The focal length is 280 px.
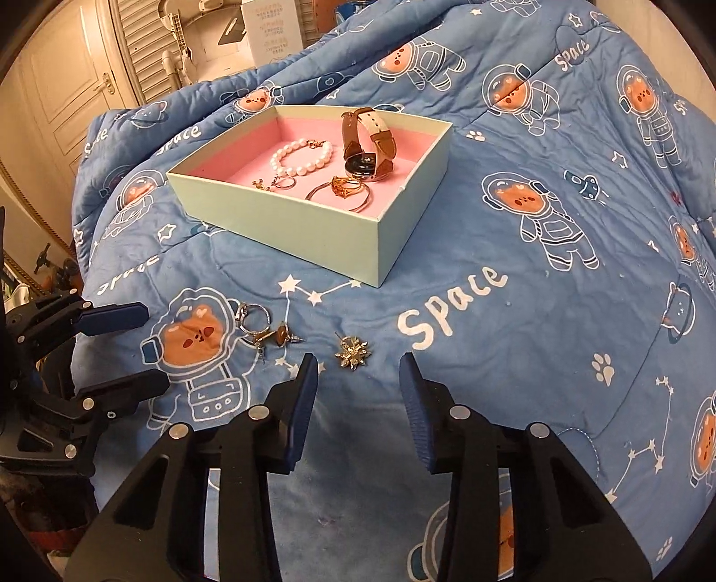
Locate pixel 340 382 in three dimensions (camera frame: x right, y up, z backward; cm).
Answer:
(-0.8, -4.5, -12.7)

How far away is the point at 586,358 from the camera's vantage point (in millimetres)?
115

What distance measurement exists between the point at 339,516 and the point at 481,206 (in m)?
0.218

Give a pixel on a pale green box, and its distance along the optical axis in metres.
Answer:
(313,233), 0.145 metres

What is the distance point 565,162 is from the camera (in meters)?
0.222

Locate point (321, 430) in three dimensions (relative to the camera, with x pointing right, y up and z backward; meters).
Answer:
(-0.016, -0.064, -0.113)

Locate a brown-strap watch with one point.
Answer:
(367, 143)

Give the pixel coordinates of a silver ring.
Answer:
(253,318)

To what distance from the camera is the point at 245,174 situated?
0.814 feet

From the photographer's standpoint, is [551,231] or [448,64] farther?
[448,64]

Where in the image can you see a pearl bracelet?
[302,157]

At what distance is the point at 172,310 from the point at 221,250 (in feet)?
0.188

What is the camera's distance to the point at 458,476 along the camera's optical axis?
53mm

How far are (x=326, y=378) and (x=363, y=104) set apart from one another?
1.097 ft

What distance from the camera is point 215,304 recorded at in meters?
0.158

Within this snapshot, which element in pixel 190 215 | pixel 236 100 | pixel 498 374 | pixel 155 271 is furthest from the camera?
pixel 236 100

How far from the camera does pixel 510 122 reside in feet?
0.804

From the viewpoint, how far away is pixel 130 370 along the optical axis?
127 mm

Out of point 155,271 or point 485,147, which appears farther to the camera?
point 485,147

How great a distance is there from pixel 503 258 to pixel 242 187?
0.168 metres

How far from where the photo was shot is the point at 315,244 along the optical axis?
15.2 centimetres

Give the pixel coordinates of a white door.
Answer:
(67, 81)
